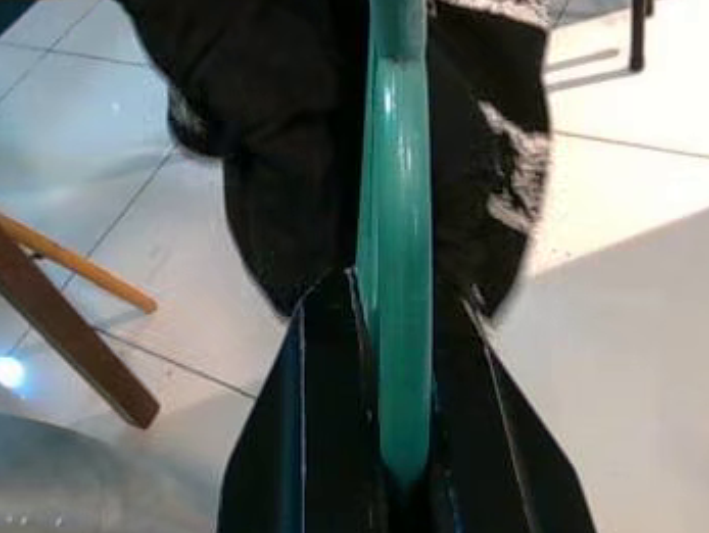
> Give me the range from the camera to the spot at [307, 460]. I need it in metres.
0.071
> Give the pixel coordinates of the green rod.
[389, 105]
